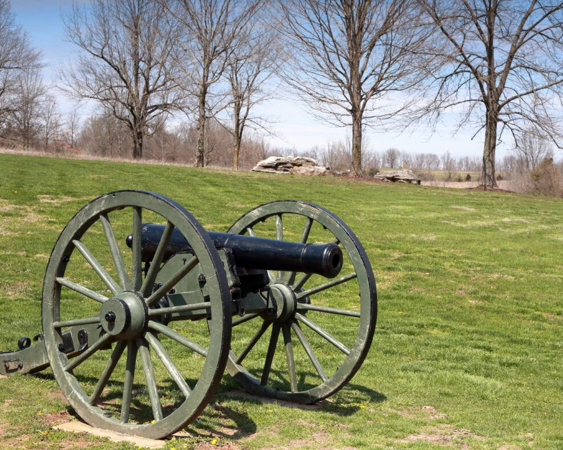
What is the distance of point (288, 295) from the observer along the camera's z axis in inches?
208

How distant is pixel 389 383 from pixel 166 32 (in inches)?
1344

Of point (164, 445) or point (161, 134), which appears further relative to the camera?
point (161, 134)

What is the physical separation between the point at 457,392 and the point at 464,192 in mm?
23132

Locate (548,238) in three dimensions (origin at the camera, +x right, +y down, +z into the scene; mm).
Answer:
(7391, 379, 17577)

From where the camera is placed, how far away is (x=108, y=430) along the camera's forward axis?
4.17 meters

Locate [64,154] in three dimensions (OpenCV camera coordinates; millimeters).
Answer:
(-10036, -3248, 29450)

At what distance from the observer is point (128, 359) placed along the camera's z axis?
13.8ft

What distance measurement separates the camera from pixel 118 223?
49.3ft

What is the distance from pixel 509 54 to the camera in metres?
27.9

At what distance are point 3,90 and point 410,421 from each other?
4953cm

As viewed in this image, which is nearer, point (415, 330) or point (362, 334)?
point (362, 334)

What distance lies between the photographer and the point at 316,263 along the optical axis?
4.32 meters

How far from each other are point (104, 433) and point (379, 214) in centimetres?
1623

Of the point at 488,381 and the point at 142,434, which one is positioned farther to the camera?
the point at 488,381

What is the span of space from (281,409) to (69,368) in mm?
1629

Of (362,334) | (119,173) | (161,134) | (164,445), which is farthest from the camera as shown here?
(161,134)

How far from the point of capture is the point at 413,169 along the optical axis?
7941 centimetres

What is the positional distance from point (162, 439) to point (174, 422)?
201 millimetres

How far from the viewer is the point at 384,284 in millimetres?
11759

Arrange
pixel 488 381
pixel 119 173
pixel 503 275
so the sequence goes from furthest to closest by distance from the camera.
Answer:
pixel 119 173 → pixel 503 275 → pixel 488 381

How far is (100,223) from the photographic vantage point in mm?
15432

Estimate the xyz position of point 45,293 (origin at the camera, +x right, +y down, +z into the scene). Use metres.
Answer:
(-1.75, 0.51, 4.71)
